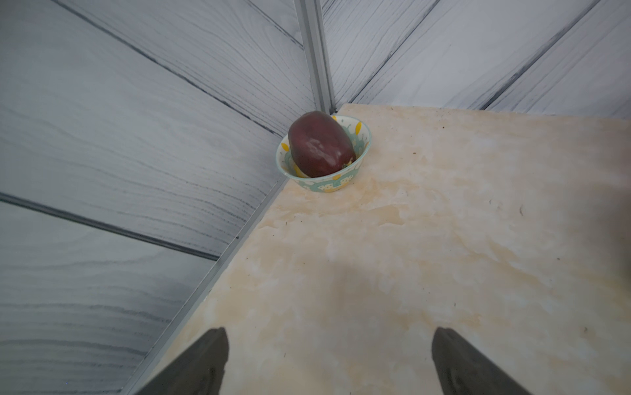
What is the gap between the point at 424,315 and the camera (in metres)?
0.186

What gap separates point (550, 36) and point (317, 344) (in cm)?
42.7

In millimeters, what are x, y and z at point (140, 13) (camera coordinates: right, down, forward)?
(-165, -165, 201)

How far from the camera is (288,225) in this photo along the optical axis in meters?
0.268

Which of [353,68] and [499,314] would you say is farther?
[353,68]

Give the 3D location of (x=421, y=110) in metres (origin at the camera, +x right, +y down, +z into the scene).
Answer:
(0.162, -0.149, 0.362)

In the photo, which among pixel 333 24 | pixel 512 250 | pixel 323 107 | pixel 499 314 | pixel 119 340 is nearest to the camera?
pixel 499 314

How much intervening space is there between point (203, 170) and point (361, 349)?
25.8cm

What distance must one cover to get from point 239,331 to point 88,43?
0.257 m

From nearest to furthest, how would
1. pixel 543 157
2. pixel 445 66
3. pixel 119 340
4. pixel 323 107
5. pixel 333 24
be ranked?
pixel 119 340 < pixel 543 157 < pixel 445 66 < pixel 333 24 < pixel 323 107

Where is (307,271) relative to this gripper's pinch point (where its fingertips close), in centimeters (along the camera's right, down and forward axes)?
(-1.6, 1.1, 13.3)

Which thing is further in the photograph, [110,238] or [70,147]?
[110,238]

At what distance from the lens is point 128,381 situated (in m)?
0.245

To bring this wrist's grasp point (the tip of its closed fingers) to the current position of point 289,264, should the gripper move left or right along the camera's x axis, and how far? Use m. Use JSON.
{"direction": "left", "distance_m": 0.035}

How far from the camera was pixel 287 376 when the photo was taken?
17.8cm

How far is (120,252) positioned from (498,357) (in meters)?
0.341

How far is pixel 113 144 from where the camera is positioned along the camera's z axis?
0.201 meters

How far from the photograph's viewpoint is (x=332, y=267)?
0.226 metres

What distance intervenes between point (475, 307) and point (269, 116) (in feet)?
1.155

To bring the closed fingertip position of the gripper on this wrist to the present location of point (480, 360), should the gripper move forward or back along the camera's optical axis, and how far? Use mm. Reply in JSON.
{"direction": "back", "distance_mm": 24}

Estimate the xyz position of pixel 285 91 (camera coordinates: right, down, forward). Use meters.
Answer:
(-0.063, -0.187, 0.379)

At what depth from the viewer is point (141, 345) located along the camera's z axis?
251 millimetres

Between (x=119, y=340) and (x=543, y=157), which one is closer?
(x=119, y=340)

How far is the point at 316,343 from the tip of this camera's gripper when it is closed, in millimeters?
109

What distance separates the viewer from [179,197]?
0.853 feet

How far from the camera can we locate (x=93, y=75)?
18.3 centimetres

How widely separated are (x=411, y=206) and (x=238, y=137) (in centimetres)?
25.0
